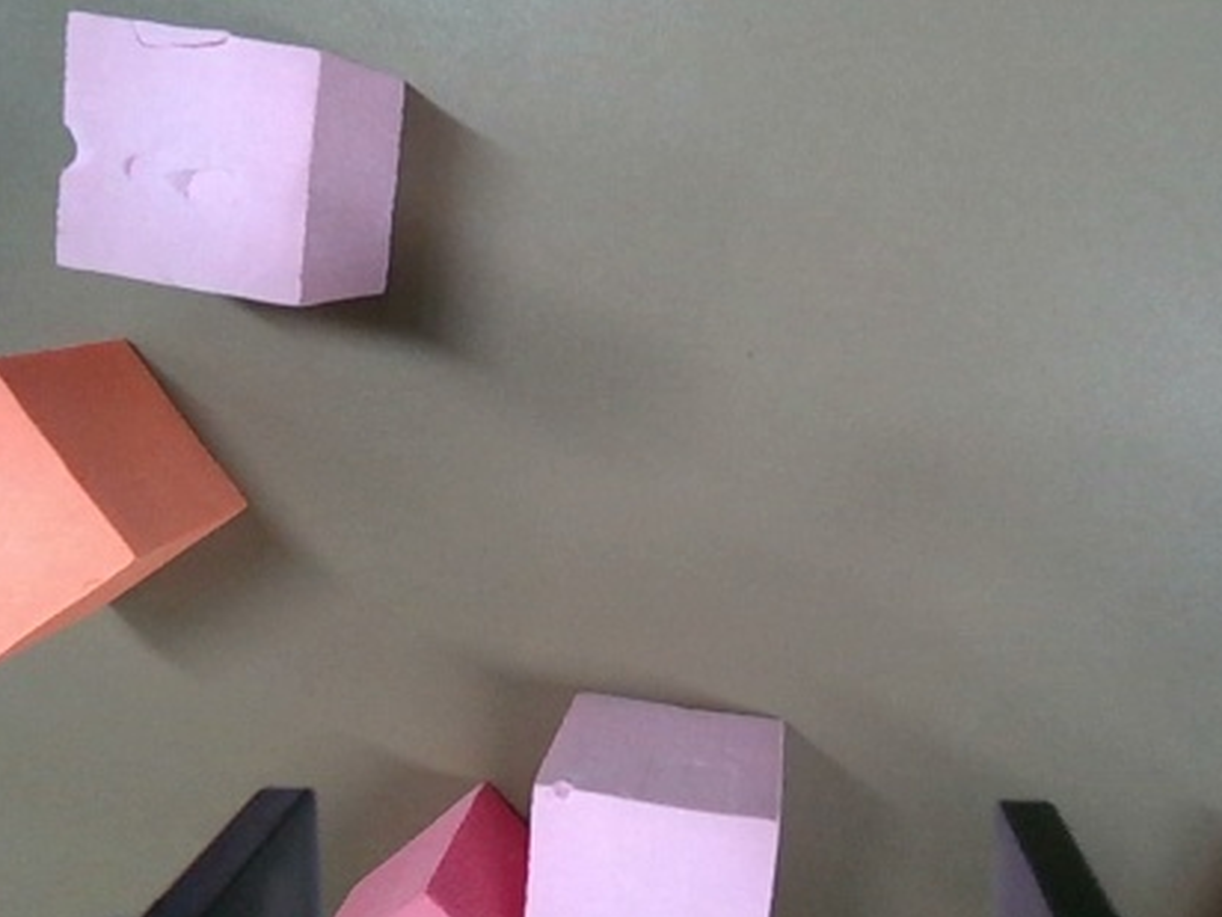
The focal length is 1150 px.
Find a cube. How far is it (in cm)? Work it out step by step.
Location: (656, 796)
Opposite edges: (531, 844), (773, 872)
Span in the image = √((773 − 531)² + (872 − 844)²) = 244 px
Physical span ≈ 6.2 cm
Distance = focal length × physical span / span in the image = 1150 × 6.2 / 244 = 29.2 cm
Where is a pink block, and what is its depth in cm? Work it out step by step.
Location: (235, 161)
Opposite edges: (78, 144), (396, 188)
Span in the image = √((396 − 78)² + (188 − 144)²) = 321 px
Physical span ≈ 7.7 cm
Distance = focal length × physical span / span in the image = 1150 × 7.7 / 321 = 27.6 cm
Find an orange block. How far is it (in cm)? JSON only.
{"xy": [51, 479], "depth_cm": 28.6}
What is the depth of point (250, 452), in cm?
34.4
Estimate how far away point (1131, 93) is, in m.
0.306
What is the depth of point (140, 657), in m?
0.358
